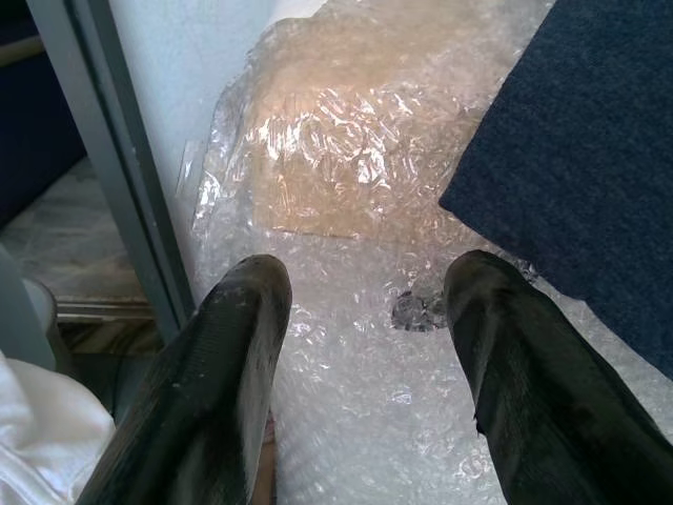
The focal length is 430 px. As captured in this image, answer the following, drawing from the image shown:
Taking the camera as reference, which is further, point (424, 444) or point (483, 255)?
point (424, 444)

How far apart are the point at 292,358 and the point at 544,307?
14.6 cm

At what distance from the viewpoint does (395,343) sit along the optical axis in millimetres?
175

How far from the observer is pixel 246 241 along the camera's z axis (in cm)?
18.0

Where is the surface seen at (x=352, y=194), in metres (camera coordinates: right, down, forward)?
(0.004, -0.020, 0.149)

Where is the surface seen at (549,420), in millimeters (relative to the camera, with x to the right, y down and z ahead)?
(30, 24, 61)

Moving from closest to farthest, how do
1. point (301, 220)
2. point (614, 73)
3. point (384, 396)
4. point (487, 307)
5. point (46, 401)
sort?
point (487, 307) < point (614, 73) < point (301, 220) < point (384, 396) < point (46, 401)

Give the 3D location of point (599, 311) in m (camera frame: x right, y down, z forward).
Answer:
(0.077, 0.018, 0.127)

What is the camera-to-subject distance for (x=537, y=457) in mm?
63

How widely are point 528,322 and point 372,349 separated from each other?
11.3cm

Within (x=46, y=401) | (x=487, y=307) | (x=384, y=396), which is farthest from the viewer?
(x=46, y=401)

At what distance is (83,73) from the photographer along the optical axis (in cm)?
60.7

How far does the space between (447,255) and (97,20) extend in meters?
0.655

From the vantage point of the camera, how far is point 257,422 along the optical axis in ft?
0.241

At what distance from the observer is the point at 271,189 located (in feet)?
0.524

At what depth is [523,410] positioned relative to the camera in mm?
67

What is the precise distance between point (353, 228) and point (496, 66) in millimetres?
69

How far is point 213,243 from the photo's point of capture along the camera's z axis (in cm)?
19.7

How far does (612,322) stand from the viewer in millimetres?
125

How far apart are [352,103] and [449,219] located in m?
0.050

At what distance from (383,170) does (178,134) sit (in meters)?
0.688

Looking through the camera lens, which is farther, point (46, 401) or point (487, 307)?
point (46, 401)
